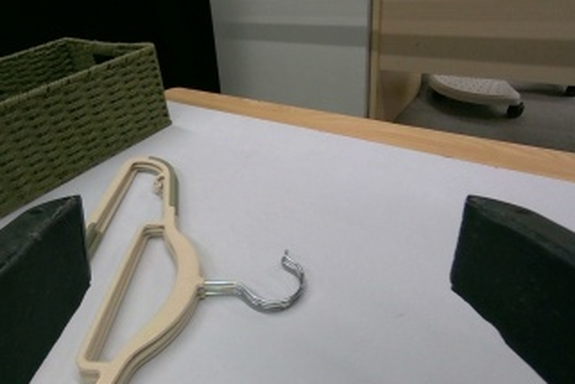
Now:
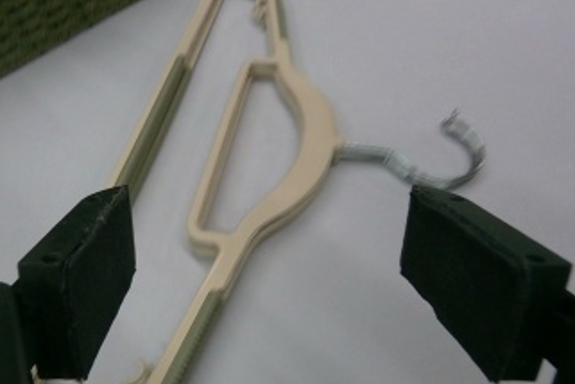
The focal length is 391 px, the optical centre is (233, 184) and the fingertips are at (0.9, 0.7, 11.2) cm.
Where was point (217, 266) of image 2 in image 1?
out of view
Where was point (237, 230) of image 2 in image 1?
[115, 358]
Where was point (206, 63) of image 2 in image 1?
[115, 227]
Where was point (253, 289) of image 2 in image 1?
out of view
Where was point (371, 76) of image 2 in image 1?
[235, 228]
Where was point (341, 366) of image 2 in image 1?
out of view
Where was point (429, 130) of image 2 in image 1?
[273, 266]
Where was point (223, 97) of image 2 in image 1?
[123, 254]
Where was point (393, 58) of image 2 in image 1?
[252, 214]
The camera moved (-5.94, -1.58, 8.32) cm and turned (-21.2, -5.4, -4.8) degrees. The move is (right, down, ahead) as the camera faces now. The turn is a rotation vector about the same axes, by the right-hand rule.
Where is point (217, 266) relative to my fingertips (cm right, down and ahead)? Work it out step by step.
Match in image 1: out of view, so can't triangulate
Depth ≈ 20.3 cm
Right of the camera = (x − centre x) × depth ÷ focal length = (217 − 233) × 20.3 ÷ 391 = -0.8 cm
Down from the camera = (y − centre y) × depth ÷ focal length = (266 − 184) × 20.3 ÷ 391 = 4.3 cm
From the fingertips = (right, down, depth) − fingertips = (-0.8, 4.3, 20.3) − (0.9, 0.7, 11.2) = (-1.7, 3.6, 9.1) cm
Would closing now pinch that exact spot? no
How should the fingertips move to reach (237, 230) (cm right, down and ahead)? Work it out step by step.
Match in image 1: (115, 358)
Lens distortion: small
With the camera's turn undone = (115, 358) rotated by (21.2, 5.4, 4.8) degrees = (155, 193)
Shift in x = 155 − 237 = -82 px
Pixels from centre = 155 − 233 = -78 px
Depth = (focal length × move right − pixels from centre × move ahead) ÷ shift = (391 × (-5.94) − (-78) × 8.32) ÷ (-82) = (-2322.54 − (-648.96)) ÷ (-82) = -1673.58 ÷ (-82) = 20.4 cm
Right of the camera = (x − centre x) × depth ÷ focal length = (237 − 233) × 20.4 ÷ 391 = 0.2 cm
Down from the camera = (y − centre y) × depth ÷ focal length = (230 − 184) × 20.4 ÷ 391 = 2.4 cm
From the fingertips = (right, down, depth) − fingertips = (0.2, 2.4, 20.4) − (0.9, 0.7, 11.2) = (-0.7, 1.7, 9.2) cm
Would closing now pinch that exact spot? no
